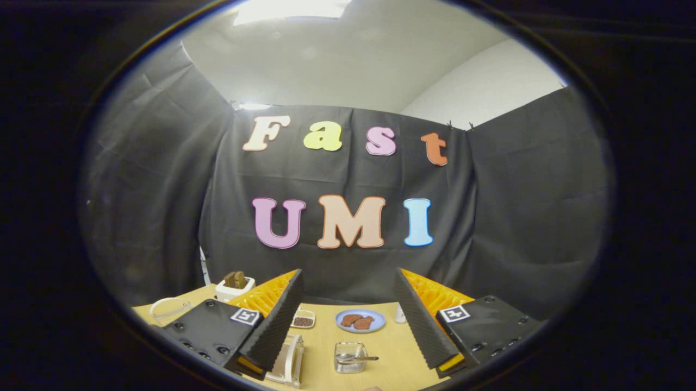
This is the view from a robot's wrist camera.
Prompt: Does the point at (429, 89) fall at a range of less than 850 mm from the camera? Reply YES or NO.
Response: NO

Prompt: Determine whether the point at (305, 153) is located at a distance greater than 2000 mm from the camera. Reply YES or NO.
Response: NO

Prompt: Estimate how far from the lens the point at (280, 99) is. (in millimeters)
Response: 2090 mm

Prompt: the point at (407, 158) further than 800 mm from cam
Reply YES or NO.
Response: YES

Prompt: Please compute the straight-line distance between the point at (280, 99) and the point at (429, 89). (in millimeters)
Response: 2161 mm

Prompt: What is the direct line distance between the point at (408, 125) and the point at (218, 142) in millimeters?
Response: 1390 mm

